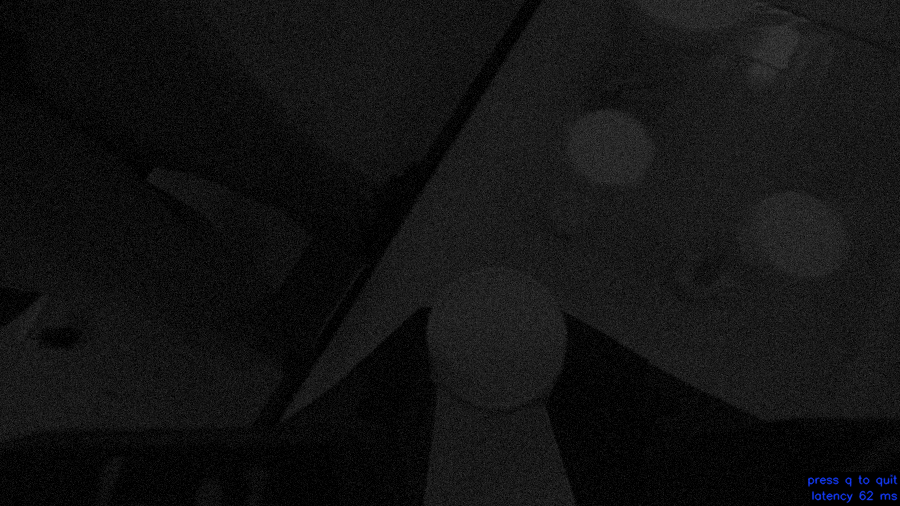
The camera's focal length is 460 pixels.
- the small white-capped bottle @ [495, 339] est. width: 2.6 centimetres
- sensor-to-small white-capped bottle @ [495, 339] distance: 8.3 centimetres
